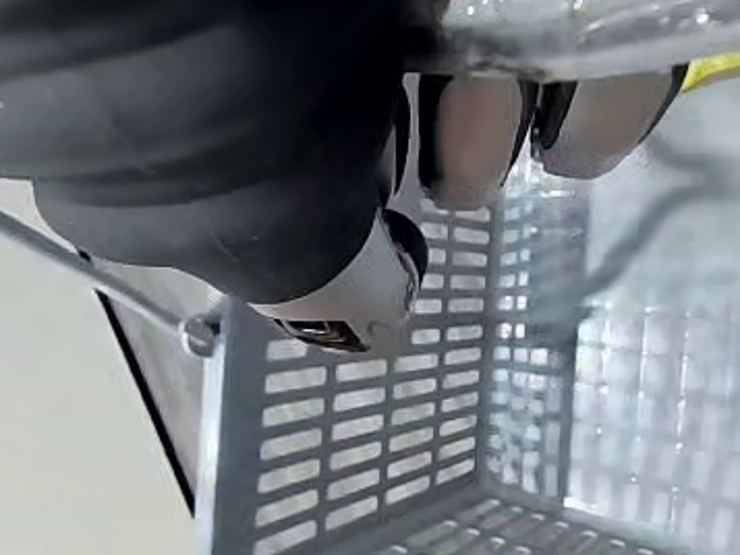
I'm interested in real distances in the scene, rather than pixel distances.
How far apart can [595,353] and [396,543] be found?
14.2 centimetres

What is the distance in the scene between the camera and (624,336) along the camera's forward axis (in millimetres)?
320

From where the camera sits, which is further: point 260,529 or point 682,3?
point 260,529

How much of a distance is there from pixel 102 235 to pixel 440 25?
0.046 m

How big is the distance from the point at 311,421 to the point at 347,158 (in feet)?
0.767

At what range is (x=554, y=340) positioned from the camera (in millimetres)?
343

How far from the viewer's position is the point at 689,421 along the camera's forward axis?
30.1 centimetres

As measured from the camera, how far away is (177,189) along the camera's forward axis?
6.6 cm

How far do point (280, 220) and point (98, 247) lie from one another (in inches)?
0.94

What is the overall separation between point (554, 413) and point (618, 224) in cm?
10.8

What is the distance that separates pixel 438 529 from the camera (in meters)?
0.326

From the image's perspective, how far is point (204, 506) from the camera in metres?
0.263

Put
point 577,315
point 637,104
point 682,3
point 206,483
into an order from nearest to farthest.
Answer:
1. point 682,3
2. point 637,104
3. point 206,483
4. point 577,315

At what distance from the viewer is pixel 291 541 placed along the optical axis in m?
0.287

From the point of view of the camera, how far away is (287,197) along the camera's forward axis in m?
0.069

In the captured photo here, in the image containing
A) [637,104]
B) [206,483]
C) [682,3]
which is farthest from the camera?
[206,483]

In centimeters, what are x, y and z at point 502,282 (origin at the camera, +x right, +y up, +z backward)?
(7.5, -0.3, -35.5)

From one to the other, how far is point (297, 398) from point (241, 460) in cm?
3.5

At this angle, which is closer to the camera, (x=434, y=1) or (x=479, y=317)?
(x=434, y=1)

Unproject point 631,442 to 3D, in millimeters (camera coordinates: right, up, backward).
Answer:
(131, -83, -318)

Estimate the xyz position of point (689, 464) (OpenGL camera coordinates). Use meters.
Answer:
(0.152, -0.089, -0.300)

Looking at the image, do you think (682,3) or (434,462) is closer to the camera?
(682,3)

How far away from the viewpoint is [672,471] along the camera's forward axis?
0.305 meters
